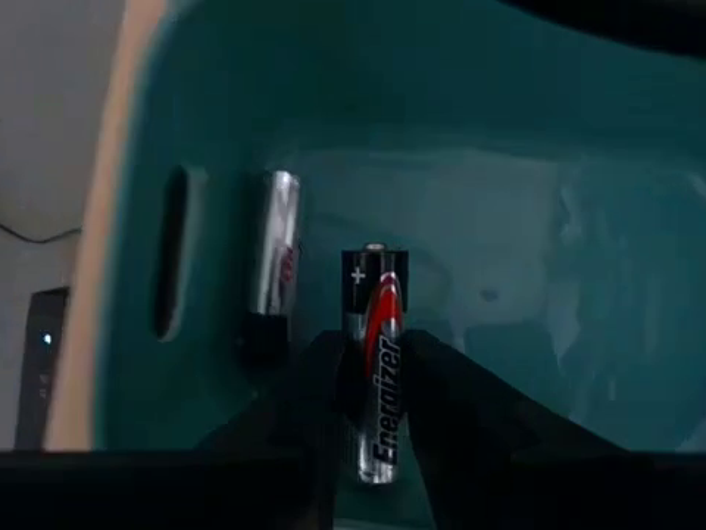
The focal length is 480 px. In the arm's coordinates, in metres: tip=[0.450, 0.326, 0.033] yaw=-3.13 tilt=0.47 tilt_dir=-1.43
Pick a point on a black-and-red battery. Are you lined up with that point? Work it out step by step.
Black-and-red battery: at (380, 368)
Spot straight below the gripper: (369, 352)
Error right in the picture ≈ 0.002 m
Error up in the picture ≈ -0.002 m
Picture right, in the arm's axes = (cos(yaw), sin(yaw)) = (cos(-3.13), sin(-3.13)) = (-1.000, -0.012)
Picture up, in the arm's axes = (-sin(yaw), cos(yaw)) = (0.012, -1.000)
Move = error right × picture right + error up × picture up = 0.002 × (-1.000, -0.012) + (-0.002) × (0.012, -1.000) = (-0.002, 0.002) m
New position = tip + move = (0.450, 0.326) + (-0.002, 0.002) = (0.448, 0.328) m
Length of the move = √((-0.002)² + 0.002²) = 0.003 m
Lined up (within 0.02 m)? 0.003 < 0.02, so yes
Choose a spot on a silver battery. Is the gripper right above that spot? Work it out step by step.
Silver battery: at (275, 265)
Spot straight below the gripper: (369, 352)
Error right in the picture ≈ -0.021 m
Error up in the picture ≈ 0.019 m
Picture right, in the arm's axes = (cos(yaw), sin(yaw)) = (cos(-3.13), sin(-3.13)) = (-1.000, -0.012)
Picture up, in the arm's axes = (-sin(yaw), cos(yaw)) = (0.012, -1.000)
Move = error right × picture right + error up × picture up = -0.021 × (-1.000, -0.012) + 0.019 × (0.012, -1.000) = (0.021, -0.019) m
New position = tip + move = (0.450, 0.326) + (0.021, -0.019) = (0.471, 0.307) m
Length of the move = √(0.021² + (-0.019)²) = 0.028 m
Lined up (within 0.02 m)? 0.028 ≥ 0.02, so no
